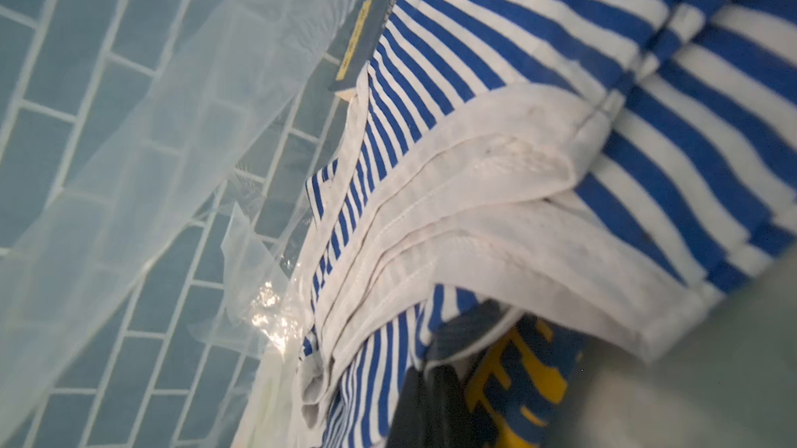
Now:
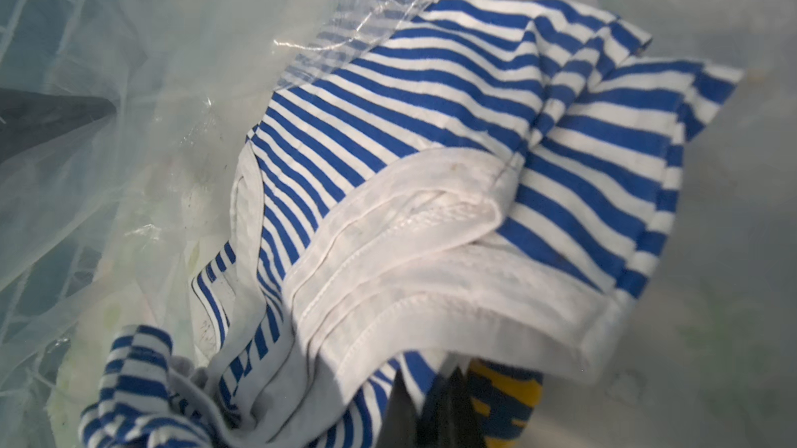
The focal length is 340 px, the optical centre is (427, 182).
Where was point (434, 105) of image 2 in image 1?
moved
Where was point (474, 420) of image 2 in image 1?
on the gripper
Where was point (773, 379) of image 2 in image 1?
out of view
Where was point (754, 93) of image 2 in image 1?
out of view
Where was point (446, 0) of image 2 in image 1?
out of view
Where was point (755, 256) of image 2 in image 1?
out of view
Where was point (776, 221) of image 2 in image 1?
out of view
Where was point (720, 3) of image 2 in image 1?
out of view
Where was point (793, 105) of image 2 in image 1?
out of view
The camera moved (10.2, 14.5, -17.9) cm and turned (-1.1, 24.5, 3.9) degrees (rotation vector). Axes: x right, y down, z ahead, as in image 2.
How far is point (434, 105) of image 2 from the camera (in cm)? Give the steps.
Same point in image 1: it moved, so can't triangulate
Depth by eye ≈ 11.5 cm
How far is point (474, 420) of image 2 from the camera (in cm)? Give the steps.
Same point in image 1: it moves with the camera, so can't triangulate
Depth by eye ≈ 7.2 cm
